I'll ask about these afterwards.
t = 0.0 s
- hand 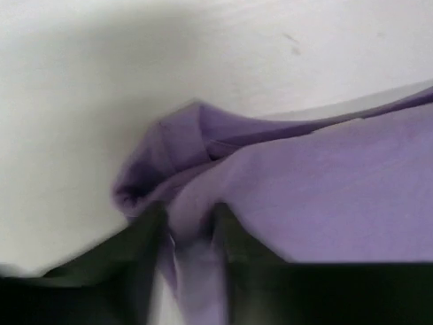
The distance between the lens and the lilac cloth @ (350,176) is 18.5 centimeters.
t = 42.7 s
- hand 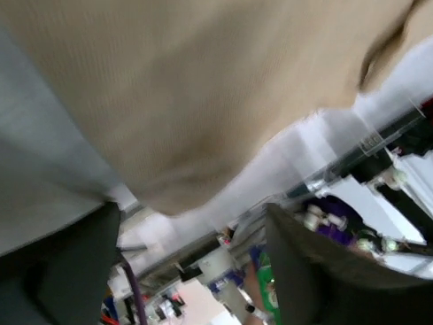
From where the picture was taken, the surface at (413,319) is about 4.9 centimeters away.
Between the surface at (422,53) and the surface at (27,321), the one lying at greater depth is the surface at (422,53).
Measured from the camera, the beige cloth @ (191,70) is 8.2 centimeters away.
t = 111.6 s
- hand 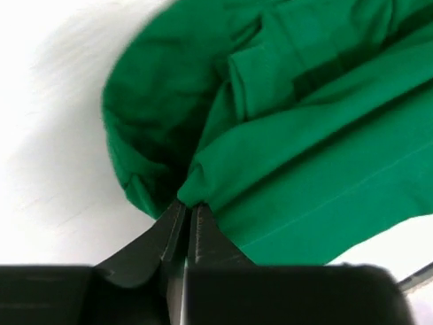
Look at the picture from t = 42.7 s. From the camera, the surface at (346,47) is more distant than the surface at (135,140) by 3.3 centimeters.
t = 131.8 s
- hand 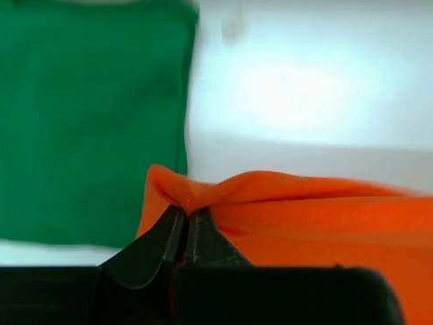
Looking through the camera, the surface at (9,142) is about 31.0 centimeters away.
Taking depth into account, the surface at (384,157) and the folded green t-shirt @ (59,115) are 30.7 centimeters apart.
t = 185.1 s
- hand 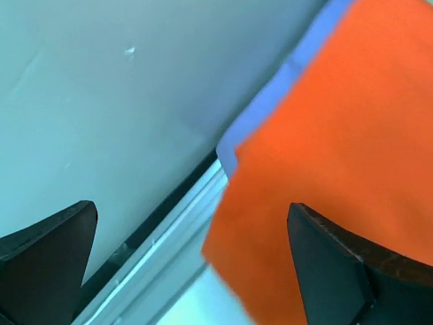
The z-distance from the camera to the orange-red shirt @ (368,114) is 21.3 centimeters.
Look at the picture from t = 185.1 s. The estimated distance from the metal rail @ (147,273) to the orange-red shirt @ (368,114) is 27.4 centimeters.
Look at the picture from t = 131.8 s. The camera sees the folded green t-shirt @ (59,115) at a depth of 30.7 centimeters.
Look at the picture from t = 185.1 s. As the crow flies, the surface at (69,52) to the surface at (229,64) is 14.8 centimeters.
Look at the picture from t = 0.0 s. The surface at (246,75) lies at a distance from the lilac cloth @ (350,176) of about 7.6 centimeters.
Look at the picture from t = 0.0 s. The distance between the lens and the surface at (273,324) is 3.2 centimeters.
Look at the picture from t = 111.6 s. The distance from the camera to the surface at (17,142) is 18.1 centimeters.
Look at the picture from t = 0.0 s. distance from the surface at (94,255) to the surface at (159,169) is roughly 9.5 centimeters
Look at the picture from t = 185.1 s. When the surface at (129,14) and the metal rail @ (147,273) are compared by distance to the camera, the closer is the surface at (129,14).
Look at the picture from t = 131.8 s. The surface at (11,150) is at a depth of 31.1 centimeters.
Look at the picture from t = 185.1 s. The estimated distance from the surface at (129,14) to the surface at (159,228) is 24.8 centimeters.
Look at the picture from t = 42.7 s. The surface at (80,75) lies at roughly 6.2 centimeters from the camera.
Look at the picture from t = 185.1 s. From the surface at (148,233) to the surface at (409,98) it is 30.1 centimeters.
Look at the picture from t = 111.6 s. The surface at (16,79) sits 16.6 centimeters from the camera.
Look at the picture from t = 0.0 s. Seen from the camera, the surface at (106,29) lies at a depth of 15.3 centimeters.
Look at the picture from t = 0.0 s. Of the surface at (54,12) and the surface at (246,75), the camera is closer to the surface at (54,12).
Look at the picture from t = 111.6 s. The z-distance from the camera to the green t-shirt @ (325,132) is 16.6 centimeters.
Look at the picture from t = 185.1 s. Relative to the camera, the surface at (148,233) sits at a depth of 40.4 centimeters.
